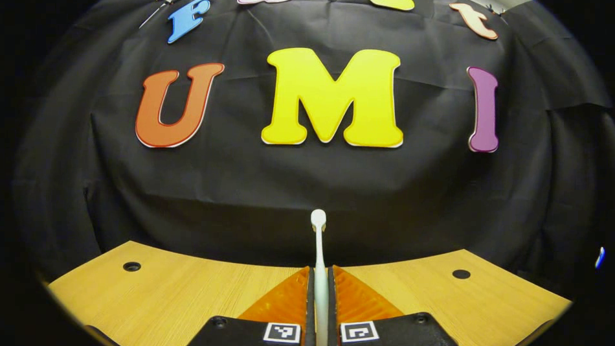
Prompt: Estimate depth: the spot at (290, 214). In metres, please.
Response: 0.462 m

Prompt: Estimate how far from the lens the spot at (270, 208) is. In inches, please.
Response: 18.1 in

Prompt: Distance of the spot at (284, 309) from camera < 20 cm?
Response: yes

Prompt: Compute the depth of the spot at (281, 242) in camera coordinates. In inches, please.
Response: 18.6 in

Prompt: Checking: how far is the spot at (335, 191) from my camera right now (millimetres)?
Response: 456 mm

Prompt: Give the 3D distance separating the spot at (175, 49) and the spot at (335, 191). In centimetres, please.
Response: 72.6 cm

